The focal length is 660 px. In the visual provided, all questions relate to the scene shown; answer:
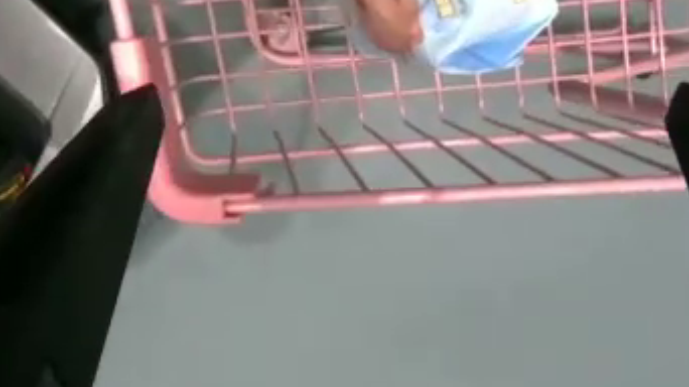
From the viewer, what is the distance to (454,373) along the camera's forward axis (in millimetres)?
1087

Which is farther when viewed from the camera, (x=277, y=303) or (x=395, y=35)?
(x=277, y=303)

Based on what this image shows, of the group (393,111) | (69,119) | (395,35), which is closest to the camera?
(395,35)

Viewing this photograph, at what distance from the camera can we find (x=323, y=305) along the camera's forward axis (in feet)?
3.40

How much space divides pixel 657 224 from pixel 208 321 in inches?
28.01

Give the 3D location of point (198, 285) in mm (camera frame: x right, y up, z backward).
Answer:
(-220, -136, -1014)

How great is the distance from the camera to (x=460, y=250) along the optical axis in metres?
1.01

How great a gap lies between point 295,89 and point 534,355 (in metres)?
0.57

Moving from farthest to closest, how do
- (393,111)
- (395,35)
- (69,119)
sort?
(393,111), (69,119), (395,35)

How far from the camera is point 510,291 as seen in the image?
1.04m

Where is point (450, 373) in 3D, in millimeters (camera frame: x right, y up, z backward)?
(169, -287, -1086)

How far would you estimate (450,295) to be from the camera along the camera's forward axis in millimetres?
1039

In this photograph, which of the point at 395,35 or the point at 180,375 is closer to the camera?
the point at 395,35

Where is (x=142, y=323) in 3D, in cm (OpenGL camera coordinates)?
(-30.8, -19.6, -103.4)

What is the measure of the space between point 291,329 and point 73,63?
512 millimetres

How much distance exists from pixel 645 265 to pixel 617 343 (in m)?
0.14

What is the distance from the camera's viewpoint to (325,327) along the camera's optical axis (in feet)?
3.44

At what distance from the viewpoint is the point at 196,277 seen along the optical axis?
1.01 m

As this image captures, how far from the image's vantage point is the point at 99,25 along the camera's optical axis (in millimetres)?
944

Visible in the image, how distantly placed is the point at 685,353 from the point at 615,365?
0.12 metres

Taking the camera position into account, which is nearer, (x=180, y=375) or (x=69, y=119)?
(x=69, y=119)

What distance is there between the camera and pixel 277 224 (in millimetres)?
989

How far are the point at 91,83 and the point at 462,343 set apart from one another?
67.4 centimetres
